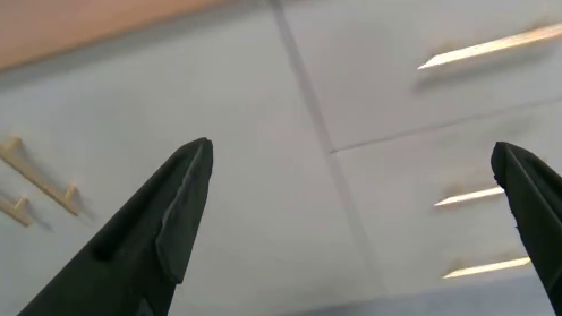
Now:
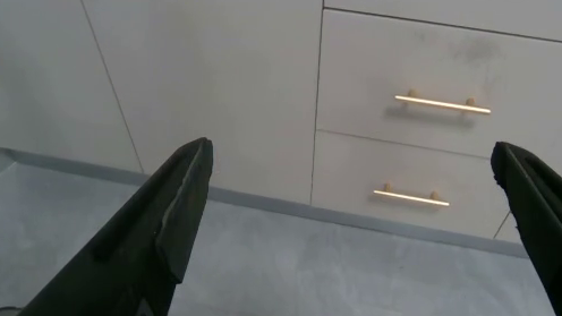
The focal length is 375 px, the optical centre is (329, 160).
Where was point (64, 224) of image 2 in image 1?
out of view
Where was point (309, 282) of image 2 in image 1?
out of view
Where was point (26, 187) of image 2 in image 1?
out of view
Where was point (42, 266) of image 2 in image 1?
out of view
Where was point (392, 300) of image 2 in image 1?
out of view
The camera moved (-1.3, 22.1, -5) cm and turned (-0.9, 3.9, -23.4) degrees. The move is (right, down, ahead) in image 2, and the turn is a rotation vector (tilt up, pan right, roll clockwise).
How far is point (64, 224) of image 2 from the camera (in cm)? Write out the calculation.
Match in image 1: out of view, so can't triangulate
Depth ≈ 84.3 cm
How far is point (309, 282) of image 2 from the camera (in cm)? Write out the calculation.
Match in image 1: out of view, so can't triangulate
Depth ≈ 78.4 cm
